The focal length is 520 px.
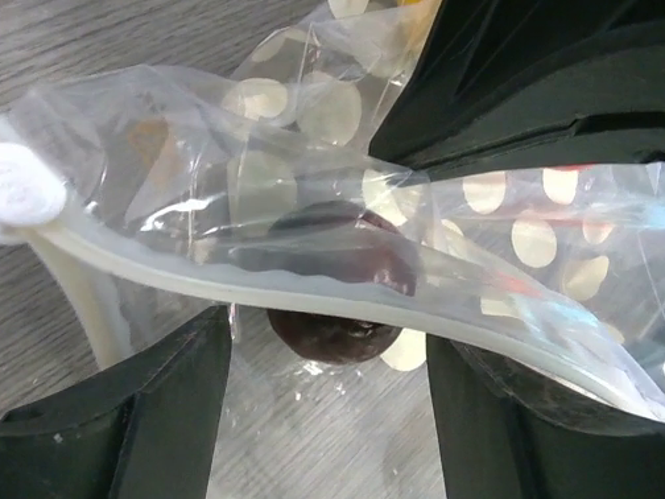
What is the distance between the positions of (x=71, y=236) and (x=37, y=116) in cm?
6.0

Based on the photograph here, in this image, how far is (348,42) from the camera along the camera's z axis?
0.189 metres

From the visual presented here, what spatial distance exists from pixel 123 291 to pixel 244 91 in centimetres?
7.4

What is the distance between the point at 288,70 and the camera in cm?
17.9

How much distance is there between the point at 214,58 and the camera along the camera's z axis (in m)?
0.167

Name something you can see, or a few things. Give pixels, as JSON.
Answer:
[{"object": "dark fruit", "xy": [341, 252]}]

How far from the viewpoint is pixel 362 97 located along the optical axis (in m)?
0.191

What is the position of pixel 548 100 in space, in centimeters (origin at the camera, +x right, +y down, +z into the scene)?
(4.4, -3.0, 10.6)

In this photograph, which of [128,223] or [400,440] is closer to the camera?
[128,223]

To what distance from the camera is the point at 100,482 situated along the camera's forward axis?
0.068m

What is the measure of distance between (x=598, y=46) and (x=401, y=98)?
0.243 feet

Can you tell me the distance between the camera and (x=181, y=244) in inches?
5.90

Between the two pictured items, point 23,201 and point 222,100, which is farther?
point 222,100

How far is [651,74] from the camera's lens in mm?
84

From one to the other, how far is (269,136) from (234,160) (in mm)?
15

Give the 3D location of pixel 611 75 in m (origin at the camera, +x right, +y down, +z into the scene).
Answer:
(0.049, -0.030, 0.090)

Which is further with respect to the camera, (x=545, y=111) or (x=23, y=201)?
(x=545, y=111)

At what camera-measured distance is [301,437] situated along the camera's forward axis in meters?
0.187
